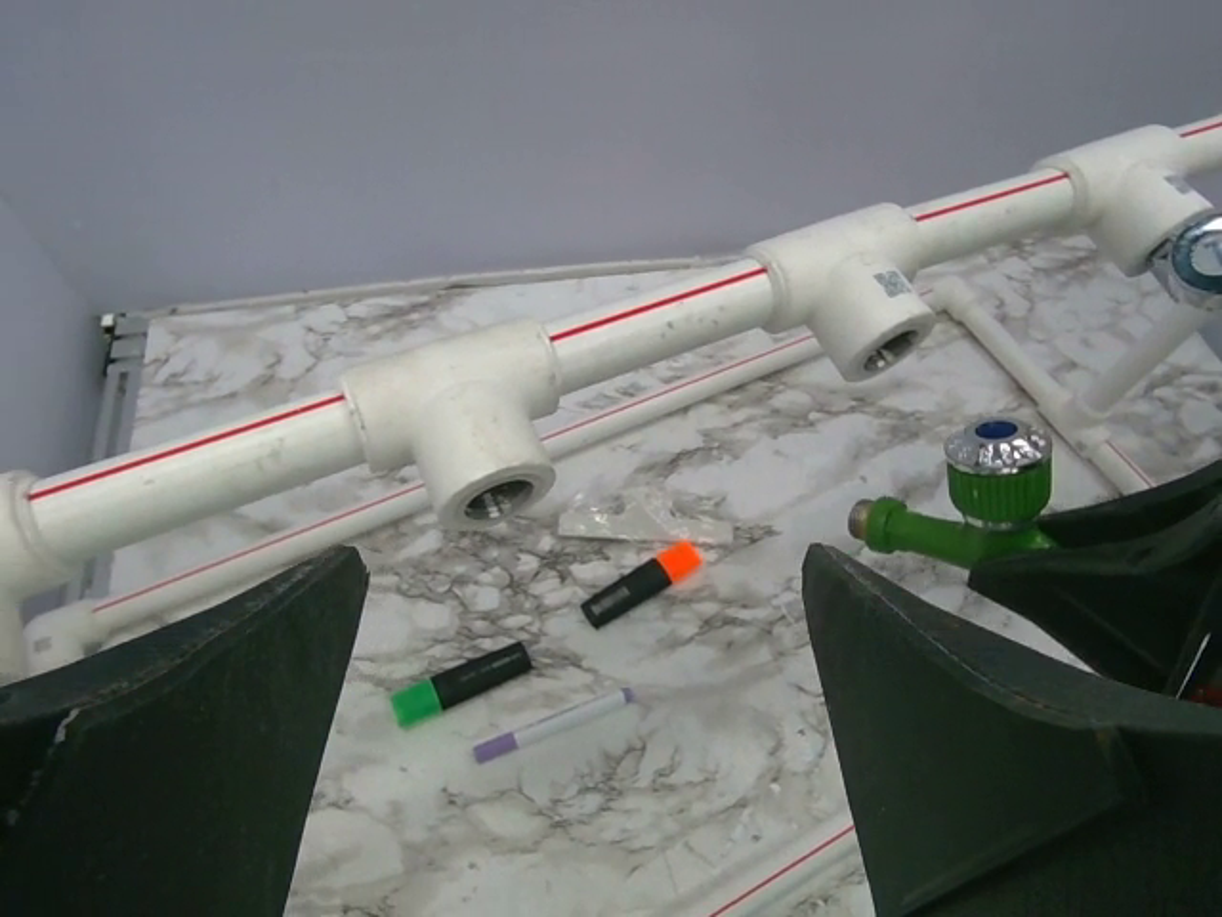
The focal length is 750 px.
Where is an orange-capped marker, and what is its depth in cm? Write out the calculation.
Pixel: (676, 562)
Endpoints: (586, 618), (695, 551)
Size in pixels = sqrt((695 - 586)^2 + (618 - 551)^2) = 128 px
Real size: about 10.6 cm
Depth = focal length * real size / size in pixels = 750 * 10.6 / 128 = 62.1 cm
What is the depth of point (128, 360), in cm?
71.2
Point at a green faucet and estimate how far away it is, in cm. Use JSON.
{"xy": [999, 459], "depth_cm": 28.1}
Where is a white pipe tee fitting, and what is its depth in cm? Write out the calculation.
Pixel: (451, 405)
Endpoints: (370, 463), (559, 402)
Size in pixels = sqrt((559 - 370)^2 + (463 - 402)^2) = 199 px
Real size: about 6.1 cm
Depth = focal length * real size / size in pixels = 750 * 6.1 / 199 = 23.0 cm
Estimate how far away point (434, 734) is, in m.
0.55
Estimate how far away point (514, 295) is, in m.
0.78
